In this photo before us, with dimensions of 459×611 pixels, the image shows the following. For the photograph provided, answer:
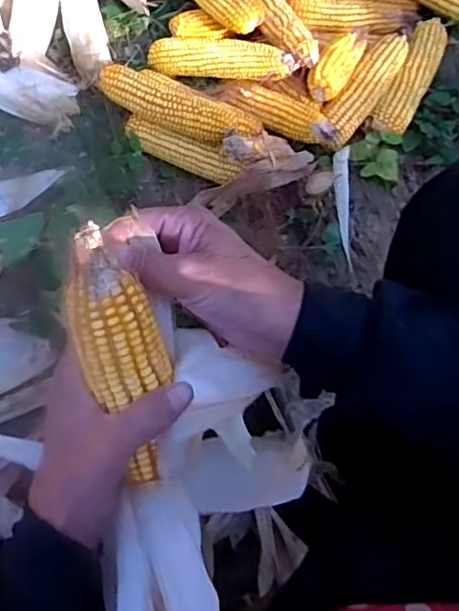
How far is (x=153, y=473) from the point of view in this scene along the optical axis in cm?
38.1

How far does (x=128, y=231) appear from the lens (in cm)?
36.5

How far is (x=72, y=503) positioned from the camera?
350 mm

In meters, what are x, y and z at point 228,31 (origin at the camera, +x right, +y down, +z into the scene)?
(0.003, -0.394, 0.760)

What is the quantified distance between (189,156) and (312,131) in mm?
160

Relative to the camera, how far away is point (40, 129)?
0.739 meters

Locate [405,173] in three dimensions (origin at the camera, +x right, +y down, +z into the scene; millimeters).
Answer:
(230, -189, 799)

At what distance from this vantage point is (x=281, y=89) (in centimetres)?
75.6

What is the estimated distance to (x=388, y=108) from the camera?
775 millimetres

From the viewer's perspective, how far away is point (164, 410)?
1.132ft

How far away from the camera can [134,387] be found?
0.351m

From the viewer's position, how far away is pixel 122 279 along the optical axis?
13.13 inches

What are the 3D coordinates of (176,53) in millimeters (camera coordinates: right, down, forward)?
(-71, -352, 734)
